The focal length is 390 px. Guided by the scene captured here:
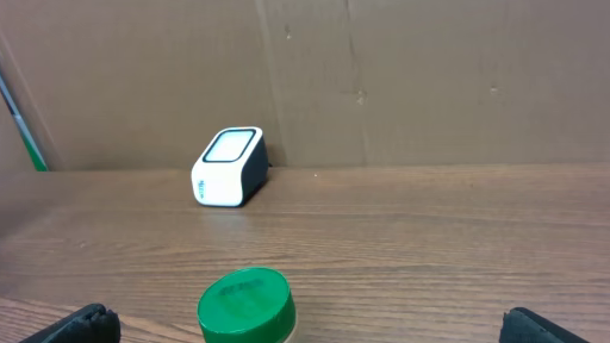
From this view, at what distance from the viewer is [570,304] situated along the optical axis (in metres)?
0.31

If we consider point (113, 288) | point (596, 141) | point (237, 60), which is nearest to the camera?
point (113, 288)

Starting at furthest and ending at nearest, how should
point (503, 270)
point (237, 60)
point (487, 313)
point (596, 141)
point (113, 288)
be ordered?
point (237, 60), point (596, 141), point (113, 288), point (503, 270), point (487, 313)

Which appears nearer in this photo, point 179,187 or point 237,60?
point 237,60

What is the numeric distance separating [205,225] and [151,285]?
12.6 centimetres

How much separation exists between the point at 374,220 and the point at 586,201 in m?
0.25

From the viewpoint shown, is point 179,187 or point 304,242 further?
point 179,187

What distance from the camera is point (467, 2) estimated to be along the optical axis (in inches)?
19.83

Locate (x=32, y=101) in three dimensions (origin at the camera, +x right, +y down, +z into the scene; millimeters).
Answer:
(-615, -157, 891)

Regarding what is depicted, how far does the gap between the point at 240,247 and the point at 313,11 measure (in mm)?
358

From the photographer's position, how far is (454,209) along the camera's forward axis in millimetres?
477

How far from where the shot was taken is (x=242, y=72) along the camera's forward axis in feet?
2.18

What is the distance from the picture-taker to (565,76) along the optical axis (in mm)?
496

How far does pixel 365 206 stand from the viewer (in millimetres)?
522

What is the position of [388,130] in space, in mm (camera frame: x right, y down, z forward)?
(134, -65, 614)

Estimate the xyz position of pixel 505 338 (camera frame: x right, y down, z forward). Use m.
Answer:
(0.050, 0.042, 0.092)

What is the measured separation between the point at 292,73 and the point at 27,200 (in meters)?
0.59

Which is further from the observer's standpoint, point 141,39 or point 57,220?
point 141,39

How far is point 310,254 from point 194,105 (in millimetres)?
418

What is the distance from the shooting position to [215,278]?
43.2cm

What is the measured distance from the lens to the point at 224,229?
533mm

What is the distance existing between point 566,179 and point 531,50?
17.5 centimetres

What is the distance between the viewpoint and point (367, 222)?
19.11 inches
